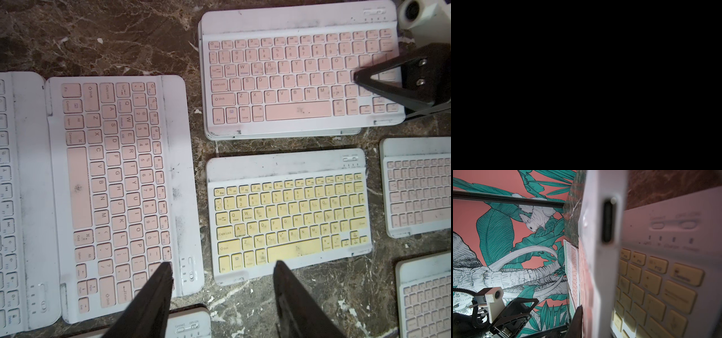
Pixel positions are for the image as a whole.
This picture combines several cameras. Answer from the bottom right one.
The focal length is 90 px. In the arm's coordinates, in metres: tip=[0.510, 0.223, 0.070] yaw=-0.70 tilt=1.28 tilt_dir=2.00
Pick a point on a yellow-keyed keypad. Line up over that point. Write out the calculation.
Yellow-keyed keypad: at (656, 279)
Where the gripper would land: (624, 302)
Gap right in the picture ~ 0.036 m
Gap up in the picture ~ 0.036 m
Picture right, in the arm's axes = (cos(yaw), sin(yaw)) = (cos(-0.70), sin(-0.70)) = (0.765, -0.644)
Picture up, in the arm's axes = (-sin(yaw), cos(yaw)) = (0.644, 0.765)
Move = gap right * picture right + gap up * picture up = 0.036 * (0.765, -0.644) + 0.036 * (0.644, 0.765) = (0.051, 0.004) m
Target = tip + move = (0.510, 0.223) + (0.051, 0.004) = (0.561, 0.227) m
Distance to move = sqrt(0.051**2 + 0.004**2) = 0.051 m
Lined up already (within 0.02 m)? 0.051 >= 0.02, so no
